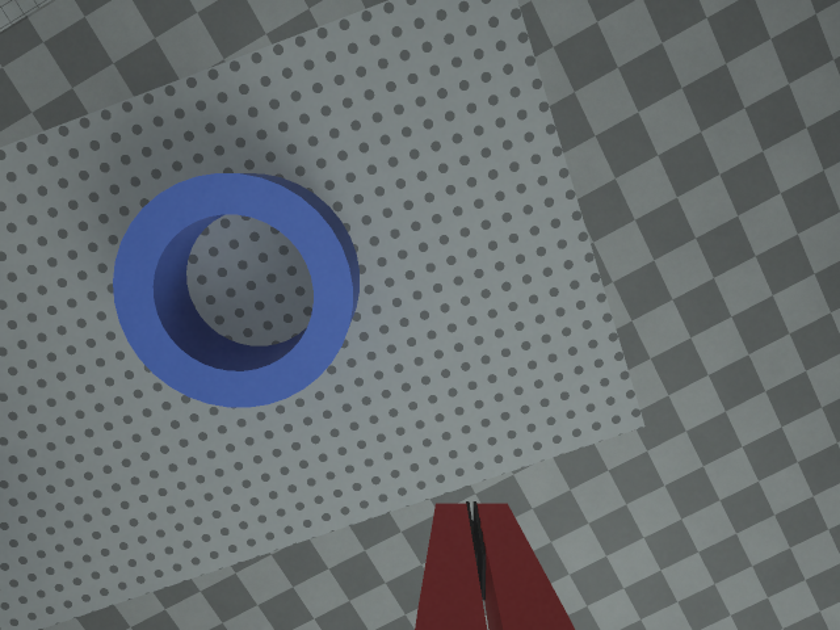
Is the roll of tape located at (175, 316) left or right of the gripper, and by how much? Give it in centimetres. 13.5 centimetres left, more or less.
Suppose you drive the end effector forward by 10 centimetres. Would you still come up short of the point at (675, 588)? Yes
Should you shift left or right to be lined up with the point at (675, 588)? The answer is right.
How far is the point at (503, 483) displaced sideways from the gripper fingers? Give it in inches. Should be 1.5 inches right.
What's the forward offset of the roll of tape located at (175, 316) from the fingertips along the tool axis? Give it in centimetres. It's 20.3 centimetres.
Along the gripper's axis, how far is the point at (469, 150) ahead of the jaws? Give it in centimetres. Something like 23.2 centimetres.
